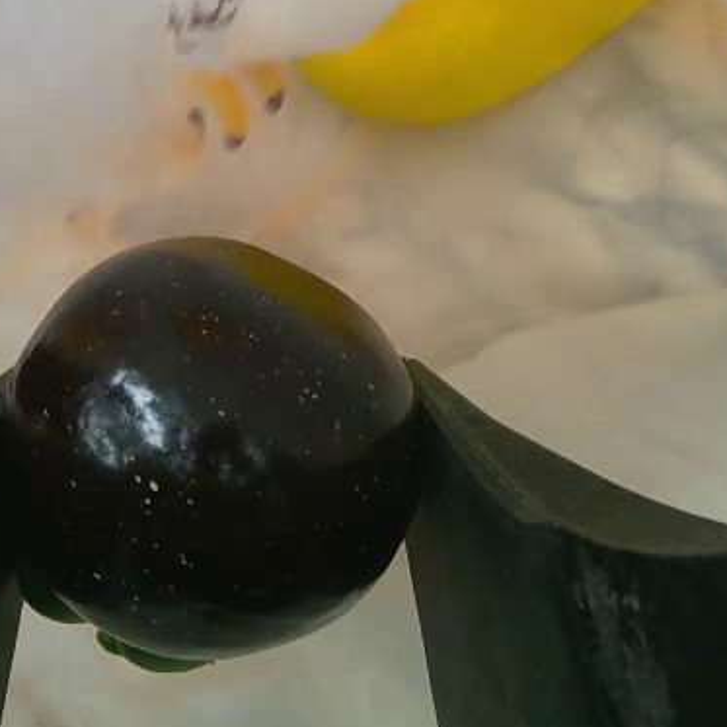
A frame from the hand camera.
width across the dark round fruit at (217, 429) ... 6.0 cm.
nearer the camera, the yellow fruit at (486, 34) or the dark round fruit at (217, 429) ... The dark round fruit.
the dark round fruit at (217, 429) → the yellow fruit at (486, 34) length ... 16.0 cm.
